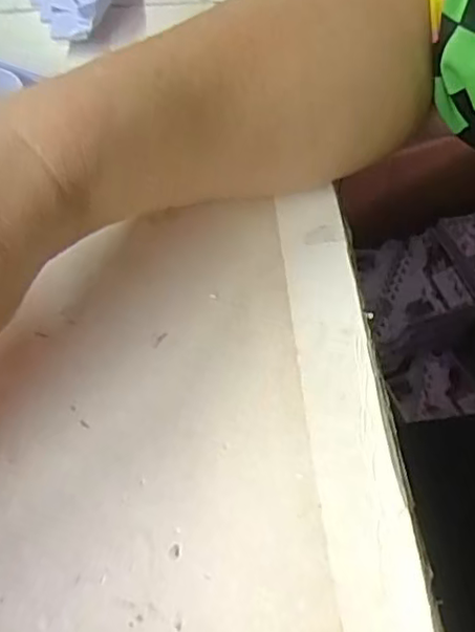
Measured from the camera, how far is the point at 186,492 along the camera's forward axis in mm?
208

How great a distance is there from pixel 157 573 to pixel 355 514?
0.061m

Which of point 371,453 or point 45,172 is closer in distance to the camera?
point 45,172

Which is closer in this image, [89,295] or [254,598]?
[254,598]

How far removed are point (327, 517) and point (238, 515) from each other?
0.089 feet

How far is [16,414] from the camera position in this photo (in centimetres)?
22.1

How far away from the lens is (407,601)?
0.626 feet

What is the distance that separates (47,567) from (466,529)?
0.330 m

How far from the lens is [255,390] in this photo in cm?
22.6

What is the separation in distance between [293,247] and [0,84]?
14.8 centimetres

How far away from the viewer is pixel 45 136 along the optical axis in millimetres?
193

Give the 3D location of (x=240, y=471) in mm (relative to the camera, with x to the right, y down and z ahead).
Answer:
(1, 49, 211)

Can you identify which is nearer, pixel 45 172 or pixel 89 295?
pixel 45 172

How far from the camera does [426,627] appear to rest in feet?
0.614

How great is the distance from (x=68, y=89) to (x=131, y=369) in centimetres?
9.5

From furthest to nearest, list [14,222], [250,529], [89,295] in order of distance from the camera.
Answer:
[89,295]
[250,529]
[14,222]

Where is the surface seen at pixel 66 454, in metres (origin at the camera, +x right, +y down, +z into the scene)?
(-0.054, 0.044, 0.215)

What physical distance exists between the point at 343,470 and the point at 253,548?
0.121 feet

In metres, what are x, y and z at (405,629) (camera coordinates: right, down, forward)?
(0.047, 0.086, 0.187)

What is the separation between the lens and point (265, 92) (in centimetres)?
22.8

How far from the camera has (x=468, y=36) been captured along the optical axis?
24.4 cm

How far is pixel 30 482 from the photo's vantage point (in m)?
0.210

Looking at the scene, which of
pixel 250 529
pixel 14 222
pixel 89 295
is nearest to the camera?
pixel 14 222
